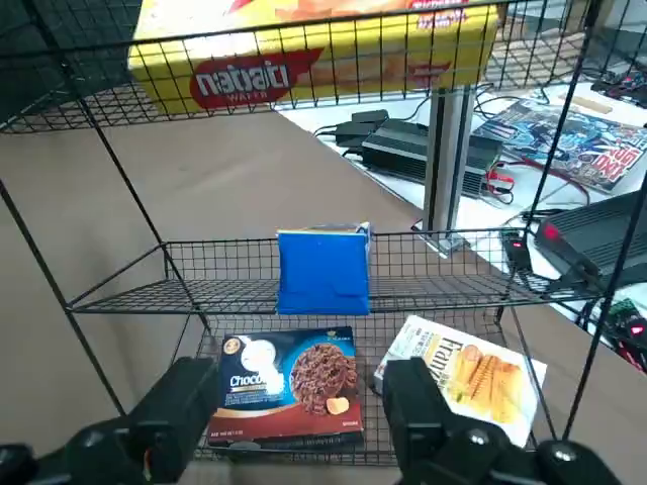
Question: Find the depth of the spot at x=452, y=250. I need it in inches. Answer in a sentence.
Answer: The depth of the spot at x=452, y=250 is 24.2 inches.

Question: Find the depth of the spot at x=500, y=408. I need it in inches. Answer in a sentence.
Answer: The depth of the spot at x=500, y=408 is 15.0 inches.

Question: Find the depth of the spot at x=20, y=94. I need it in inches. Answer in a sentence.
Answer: The depth of the spot at x=20, y=94 is 46.6 inches.

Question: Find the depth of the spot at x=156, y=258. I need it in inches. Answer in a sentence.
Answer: The depth of the spot at x=156, y=258 is 26.7 inches.

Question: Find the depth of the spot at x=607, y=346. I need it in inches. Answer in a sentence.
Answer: The depth of the spot at x=607, y=346 is 18.9 inches.

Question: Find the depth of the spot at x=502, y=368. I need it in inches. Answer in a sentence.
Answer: The depth of the spot at x=502, y=368 is 16.2 inches.

